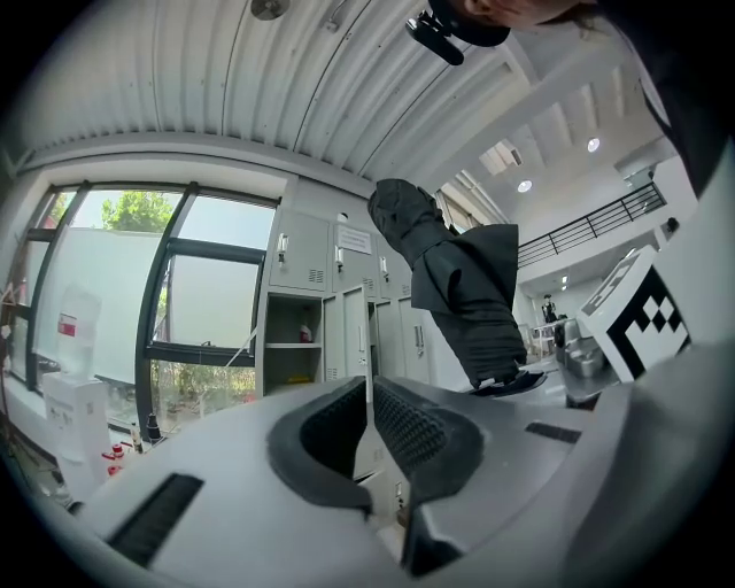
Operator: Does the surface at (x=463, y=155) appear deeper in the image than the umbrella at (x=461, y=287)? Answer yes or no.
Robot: yes
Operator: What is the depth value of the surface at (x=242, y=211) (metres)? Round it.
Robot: The depth is 1.36 metres.
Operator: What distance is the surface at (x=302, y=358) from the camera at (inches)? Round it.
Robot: It's 40 inches away.
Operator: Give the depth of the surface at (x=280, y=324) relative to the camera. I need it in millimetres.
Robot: Approximately 994 millimetres.
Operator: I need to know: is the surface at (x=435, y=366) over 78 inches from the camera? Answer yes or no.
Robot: no
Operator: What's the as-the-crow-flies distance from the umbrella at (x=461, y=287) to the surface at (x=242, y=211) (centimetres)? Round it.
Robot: Approximately 194 centimetres.
